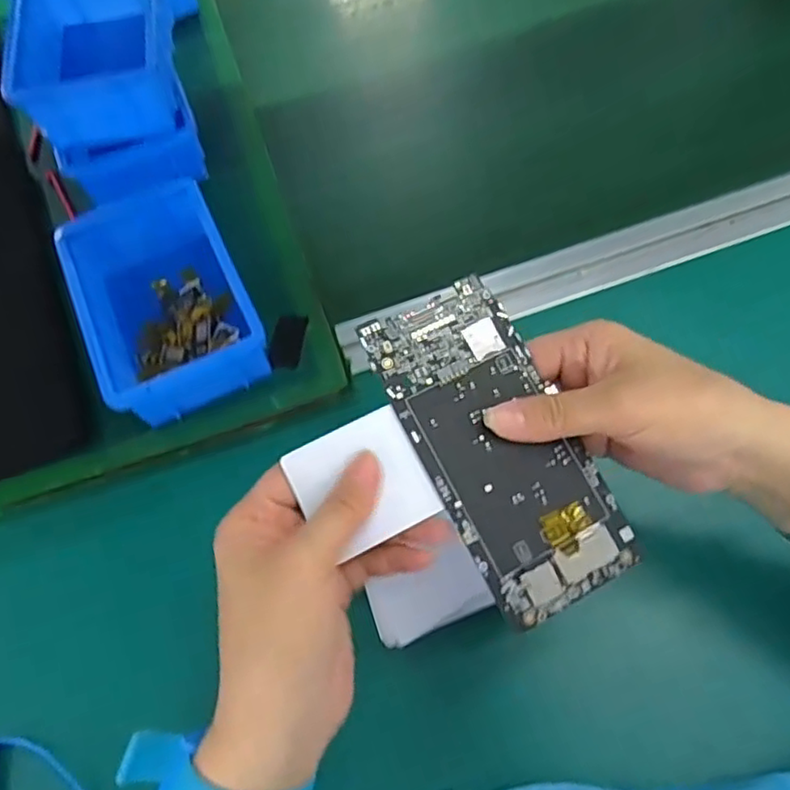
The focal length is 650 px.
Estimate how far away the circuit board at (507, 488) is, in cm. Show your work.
Opposite edges: (424, 306), (579, 598)
Actual size ~ 15.4 cm
Size in pixels = sqrt((579 - 424)**2 + (598 - 306)**2) = 331 px
Depth = focal length * actual size / size in pixels = 650 * 15.4 / 331 = 30.2 cm
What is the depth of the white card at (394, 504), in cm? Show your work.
Opposite edges: (303, 515), (417, 455)
Actual size ~ 5.9 cm
Size in pixels = sqrt((417 - 303)**2 + (515 - 455)**2) = 129 px
Depth = focal length * actual size / size in pixels = 650 * 5.9 / 129 = 29.7 cm
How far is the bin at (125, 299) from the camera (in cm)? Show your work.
Opposite edges: (118, 201), (201, 407)
Actual size ~ 14.7 cm
Size in pixels = sqrt((201 - 118)**2 + (407 - 201)**2) = 222 px
Depth = focal length * actual size / size in pixels = 650 * 14.7 / 222 = 43.0 cm
